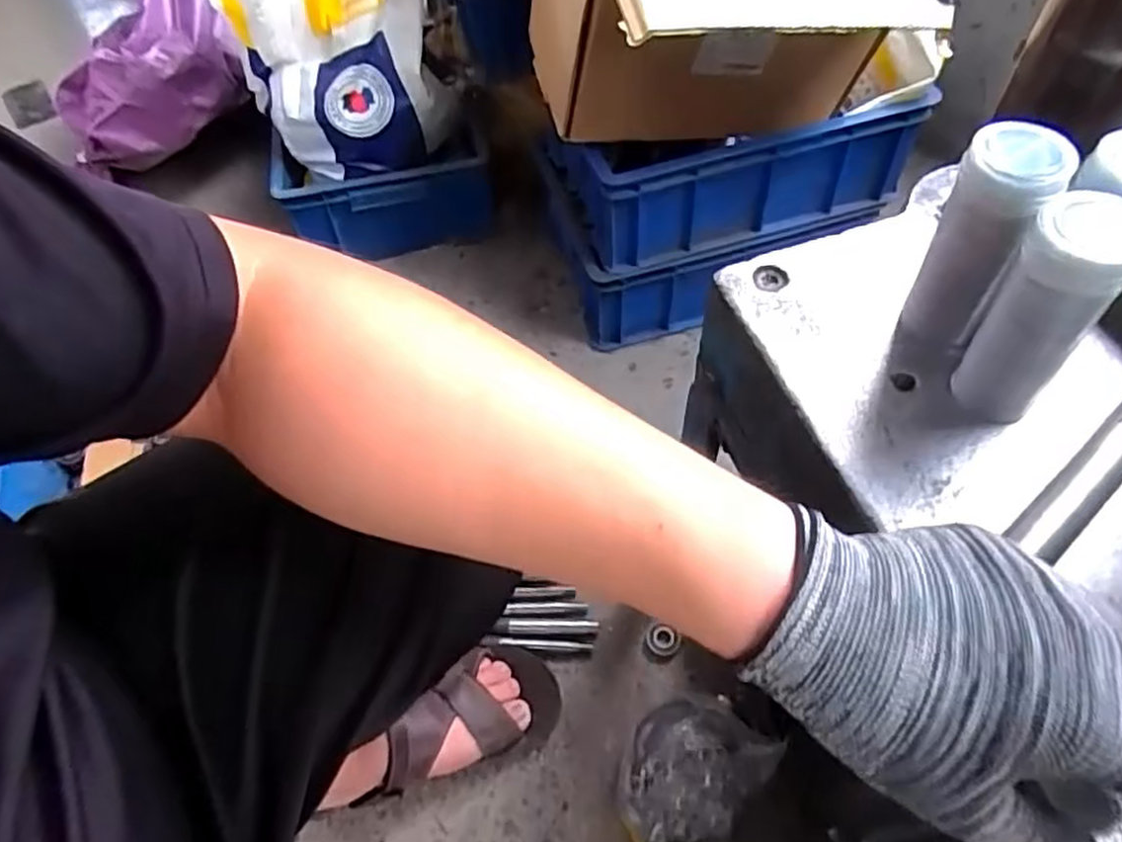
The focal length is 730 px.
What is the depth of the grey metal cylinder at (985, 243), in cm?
38.1
